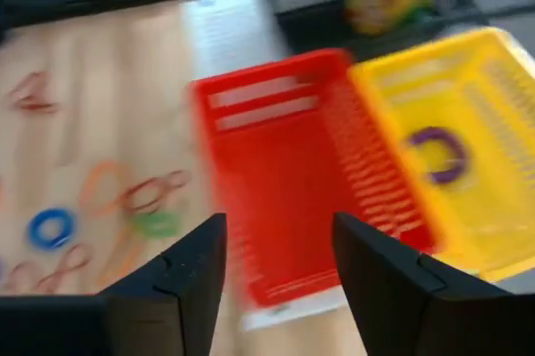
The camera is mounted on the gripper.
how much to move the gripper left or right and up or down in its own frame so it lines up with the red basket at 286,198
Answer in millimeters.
13 mm to the right / 45 mm down.

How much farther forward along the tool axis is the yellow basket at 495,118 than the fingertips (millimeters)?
Approximately 150 mm.

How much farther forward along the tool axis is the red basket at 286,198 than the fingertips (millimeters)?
Approximately 128 mm.

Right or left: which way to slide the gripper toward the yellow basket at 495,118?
Right.

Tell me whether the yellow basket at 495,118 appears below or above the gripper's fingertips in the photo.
Above.

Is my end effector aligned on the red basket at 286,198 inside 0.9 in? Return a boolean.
False

